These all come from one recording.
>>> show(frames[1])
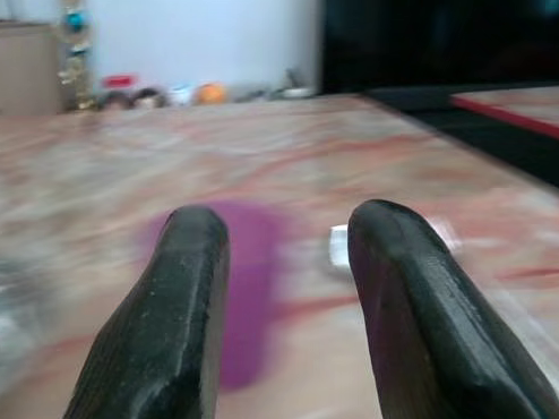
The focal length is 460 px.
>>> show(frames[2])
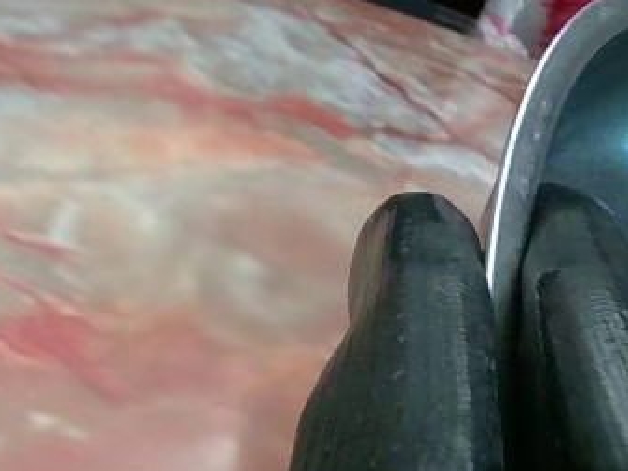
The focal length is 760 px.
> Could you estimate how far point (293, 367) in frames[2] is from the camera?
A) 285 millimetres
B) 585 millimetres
A
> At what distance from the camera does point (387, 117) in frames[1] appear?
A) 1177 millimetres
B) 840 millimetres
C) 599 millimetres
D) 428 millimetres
B
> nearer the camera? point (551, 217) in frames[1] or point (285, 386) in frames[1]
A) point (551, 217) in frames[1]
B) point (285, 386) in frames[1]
B
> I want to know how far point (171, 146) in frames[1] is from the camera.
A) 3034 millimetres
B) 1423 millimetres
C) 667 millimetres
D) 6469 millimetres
C
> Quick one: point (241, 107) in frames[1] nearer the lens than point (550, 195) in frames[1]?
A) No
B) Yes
A
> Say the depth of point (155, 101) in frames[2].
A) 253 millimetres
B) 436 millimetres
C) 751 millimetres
B
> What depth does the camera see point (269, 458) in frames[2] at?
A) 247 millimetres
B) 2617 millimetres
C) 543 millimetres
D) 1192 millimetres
A
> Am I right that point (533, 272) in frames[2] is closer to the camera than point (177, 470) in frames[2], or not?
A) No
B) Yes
B
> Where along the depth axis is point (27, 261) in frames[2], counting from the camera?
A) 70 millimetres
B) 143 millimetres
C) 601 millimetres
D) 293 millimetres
D
